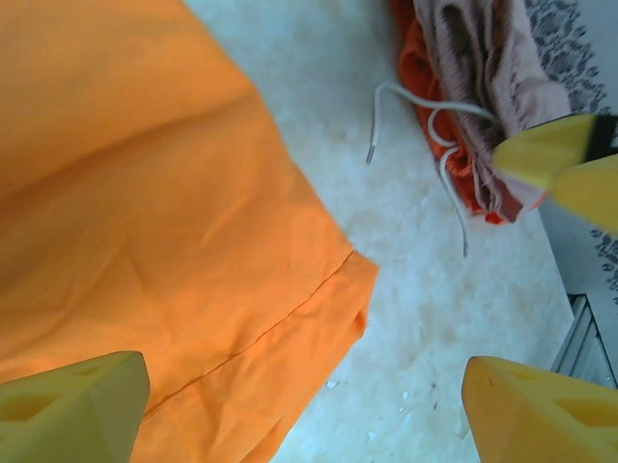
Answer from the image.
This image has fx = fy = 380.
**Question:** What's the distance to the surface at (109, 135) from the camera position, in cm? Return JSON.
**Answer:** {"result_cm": 16.0}

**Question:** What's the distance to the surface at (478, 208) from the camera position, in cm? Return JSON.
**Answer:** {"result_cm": 42.0}

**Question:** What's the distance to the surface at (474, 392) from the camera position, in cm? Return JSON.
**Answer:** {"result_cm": 8.9}

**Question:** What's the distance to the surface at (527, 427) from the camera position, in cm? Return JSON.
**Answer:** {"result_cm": 6.9}

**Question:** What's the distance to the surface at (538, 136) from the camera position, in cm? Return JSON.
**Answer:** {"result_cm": 24.4}

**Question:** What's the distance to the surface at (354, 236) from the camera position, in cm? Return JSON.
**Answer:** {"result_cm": 30.2}

